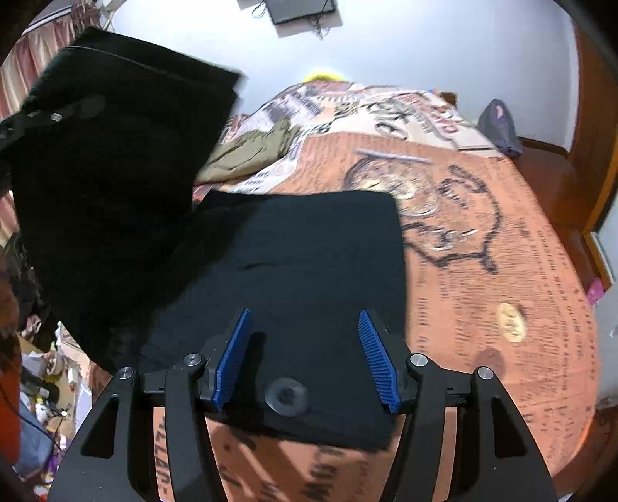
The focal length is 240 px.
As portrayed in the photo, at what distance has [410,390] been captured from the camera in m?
0.062

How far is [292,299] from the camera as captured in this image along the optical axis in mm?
151

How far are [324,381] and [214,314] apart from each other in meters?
0.084

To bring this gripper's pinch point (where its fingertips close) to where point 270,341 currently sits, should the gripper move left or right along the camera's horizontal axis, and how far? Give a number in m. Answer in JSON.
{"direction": "left", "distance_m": 0.019}

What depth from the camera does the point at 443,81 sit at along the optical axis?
1.039m

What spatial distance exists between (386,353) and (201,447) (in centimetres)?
6.9

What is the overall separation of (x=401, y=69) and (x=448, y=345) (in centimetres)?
167.0

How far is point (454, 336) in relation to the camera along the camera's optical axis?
0.447 feet

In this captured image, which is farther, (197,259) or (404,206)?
(404,206)

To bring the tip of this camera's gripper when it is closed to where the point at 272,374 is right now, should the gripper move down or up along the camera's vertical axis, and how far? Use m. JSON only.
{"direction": "down", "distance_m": 0.029}

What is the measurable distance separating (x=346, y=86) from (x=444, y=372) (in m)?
0.886

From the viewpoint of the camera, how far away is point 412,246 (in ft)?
0.661

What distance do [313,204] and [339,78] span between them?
1.549m

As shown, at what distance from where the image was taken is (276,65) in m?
1.218

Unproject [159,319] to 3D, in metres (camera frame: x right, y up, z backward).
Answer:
(-0.106, -0.048, -0.150)

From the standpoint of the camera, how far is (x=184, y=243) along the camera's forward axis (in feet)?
0.650

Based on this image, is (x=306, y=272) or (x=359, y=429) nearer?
(x=359, y=429)

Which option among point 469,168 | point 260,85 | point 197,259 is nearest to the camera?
point 197,259

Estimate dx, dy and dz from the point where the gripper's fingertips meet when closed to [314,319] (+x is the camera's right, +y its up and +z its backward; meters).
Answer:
(0.007, -0.002, -0.010)

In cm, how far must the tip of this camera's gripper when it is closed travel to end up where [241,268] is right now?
7.0

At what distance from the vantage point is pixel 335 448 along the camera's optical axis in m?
0.092

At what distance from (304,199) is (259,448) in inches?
7.77

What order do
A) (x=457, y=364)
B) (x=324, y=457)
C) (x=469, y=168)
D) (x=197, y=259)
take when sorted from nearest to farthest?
(x=324, y=457), (x=457, y=364), (x=197, y=259), (x=469, y=168)

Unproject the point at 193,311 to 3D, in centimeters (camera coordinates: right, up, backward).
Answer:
(-7.7, -3.9, -15.4)

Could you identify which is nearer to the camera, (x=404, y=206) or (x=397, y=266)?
(x=397, y=266)

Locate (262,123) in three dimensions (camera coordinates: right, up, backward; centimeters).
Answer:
(-12.5, 41.8, -66.2)

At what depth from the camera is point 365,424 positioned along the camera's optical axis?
93mm
